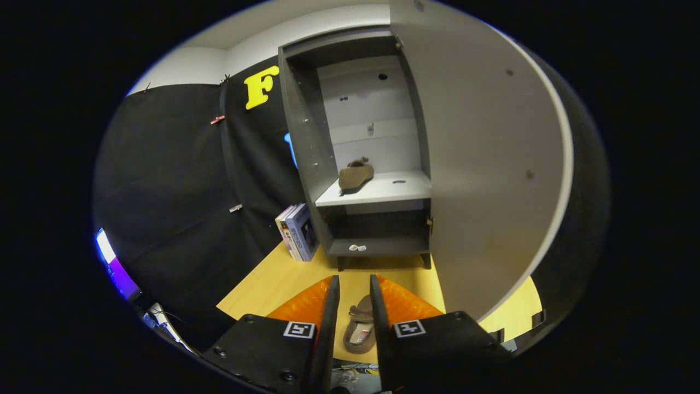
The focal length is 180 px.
**Question:** the surface at (246, 298) or the surface at (279, 263) nearer to camera
**Answer:** The surface at (246, 298) is closer to the camera.

**Question:** the shoe cabinet seen at (306, 142) or the surface at (357, 315) nearer to camera
**Answer:** The surface at (357, 315) is closer to the camera.

**Question:** the surface at (285, 282) or the surface at (311, 230) nearer to camera
**Answer:** The surface at (285, 282) is closer to the camera.

**Question:** the surface at (337, 193) or the surface at (267, 180) nearer to camera
**Answer:** The surface at (337, 193) is closer to the camera.

**Question:** how far away is the surface at (311, 230) from the shoe cabinet seen at (306, 142)
Answer in centimetres.
**Answer:** That's roughly 46.2 cm.

